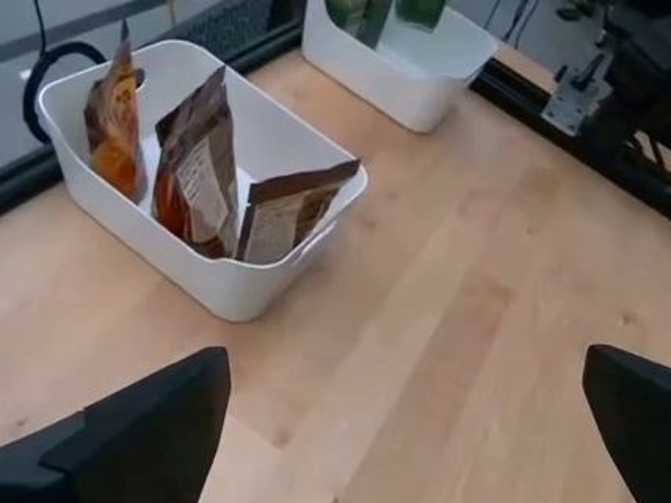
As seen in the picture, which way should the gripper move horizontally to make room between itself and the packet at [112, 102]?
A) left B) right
B
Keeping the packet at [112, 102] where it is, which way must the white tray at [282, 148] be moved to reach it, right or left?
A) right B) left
B
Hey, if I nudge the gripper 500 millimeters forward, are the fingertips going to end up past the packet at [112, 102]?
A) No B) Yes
B
